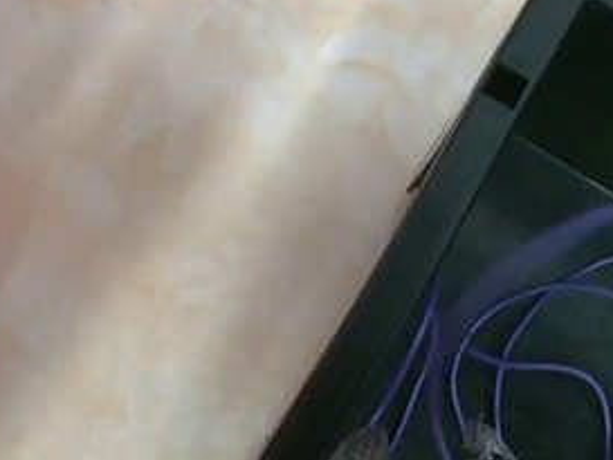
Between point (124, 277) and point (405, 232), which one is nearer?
point (405, 232)

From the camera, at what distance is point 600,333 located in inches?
9.23

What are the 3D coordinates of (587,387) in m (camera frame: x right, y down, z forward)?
(0.077, 0.043, 0.232)

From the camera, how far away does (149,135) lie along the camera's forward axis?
0.25 metres

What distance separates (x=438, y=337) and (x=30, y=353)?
106mm

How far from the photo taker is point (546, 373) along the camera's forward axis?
0.23 meters

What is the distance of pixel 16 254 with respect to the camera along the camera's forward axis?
0.24 meters

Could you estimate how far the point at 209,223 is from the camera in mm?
243

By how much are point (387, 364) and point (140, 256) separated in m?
0.10

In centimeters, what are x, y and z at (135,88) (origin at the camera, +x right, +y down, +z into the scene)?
(-4.5, -3.7, 24.9)

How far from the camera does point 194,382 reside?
23.4 centimetres

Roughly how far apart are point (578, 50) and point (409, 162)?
2.81 inches

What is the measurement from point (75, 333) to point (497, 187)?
4.68 inches

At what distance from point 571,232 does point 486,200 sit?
1.01 inches

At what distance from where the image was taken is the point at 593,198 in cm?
24.1

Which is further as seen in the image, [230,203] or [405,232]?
[230,203]

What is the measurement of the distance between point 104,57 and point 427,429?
132 mm

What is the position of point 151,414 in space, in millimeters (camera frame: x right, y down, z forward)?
(-40, 48, 232)

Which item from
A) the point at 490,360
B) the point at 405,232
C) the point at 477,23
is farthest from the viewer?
the point at 477,23

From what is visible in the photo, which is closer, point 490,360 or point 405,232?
point 405,232

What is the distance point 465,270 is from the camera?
0.772ft

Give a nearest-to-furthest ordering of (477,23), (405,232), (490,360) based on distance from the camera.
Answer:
(405,232), (490,360), (477,23)

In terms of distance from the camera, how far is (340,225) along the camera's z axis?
0.798ft
